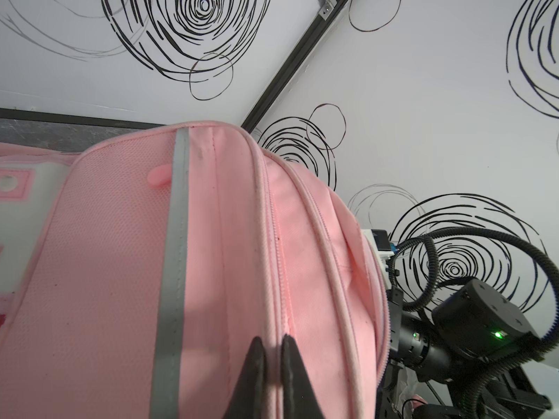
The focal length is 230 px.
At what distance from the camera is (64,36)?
1.099 feet

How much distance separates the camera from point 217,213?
0.410 feet

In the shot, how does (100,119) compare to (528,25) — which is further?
(528,25)

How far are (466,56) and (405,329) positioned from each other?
56.0cm

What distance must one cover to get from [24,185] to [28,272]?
73 millimetres

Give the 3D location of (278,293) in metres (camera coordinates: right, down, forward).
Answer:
(-0.001, 0.032, 0.095)

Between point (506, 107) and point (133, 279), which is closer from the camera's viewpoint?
point (133, 279)

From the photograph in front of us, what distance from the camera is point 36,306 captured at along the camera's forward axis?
0.424ft

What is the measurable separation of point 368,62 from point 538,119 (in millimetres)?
362

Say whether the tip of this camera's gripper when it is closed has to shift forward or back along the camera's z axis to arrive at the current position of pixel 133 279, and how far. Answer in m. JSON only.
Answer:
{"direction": "forward", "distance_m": 0.030}

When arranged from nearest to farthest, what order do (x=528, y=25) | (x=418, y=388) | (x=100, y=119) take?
(x=100, y=119), (x=528, y=25), (x=418, y=388)

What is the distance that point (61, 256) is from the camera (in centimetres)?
13.7

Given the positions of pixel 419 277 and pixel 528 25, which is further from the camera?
pixel 419 277

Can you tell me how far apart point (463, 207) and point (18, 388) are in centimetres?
72.3

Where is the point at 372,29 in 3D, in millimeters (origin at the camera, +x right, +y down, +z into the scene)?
(228, -415, 590)

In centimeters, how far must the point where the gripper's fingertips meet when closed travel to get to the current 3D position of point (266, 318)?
1.3

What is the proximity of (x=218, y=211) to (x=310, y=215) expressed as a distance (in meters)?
0.049

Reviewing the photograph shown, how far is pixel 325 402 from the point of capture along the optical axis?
9.0cm

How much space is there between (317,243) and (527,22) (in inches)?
26.28

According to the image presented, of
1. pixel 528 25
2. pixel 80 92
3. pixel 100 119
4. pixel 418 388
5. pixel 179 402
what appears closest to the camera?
pixel 179 402

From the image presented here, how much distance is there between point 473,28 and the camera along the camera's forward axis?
50.1cm

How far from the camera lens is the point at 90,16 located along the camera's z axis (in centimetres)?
33.7

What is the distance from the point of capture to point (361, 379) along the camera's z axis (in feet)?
0.323

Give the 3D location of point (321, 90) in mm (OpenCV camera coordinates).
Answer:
(118, -316, 675)

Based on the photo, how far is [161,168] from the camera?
149 mm

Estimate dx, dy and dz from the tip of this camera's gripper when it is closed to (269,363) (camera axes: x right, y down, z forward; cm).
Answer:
(-0.1, -0.1, -1.1)

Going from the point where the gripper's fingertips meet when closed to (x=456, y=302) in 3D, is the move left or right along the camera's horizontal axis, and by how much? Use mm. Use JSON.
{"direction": "right", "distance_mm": 191}
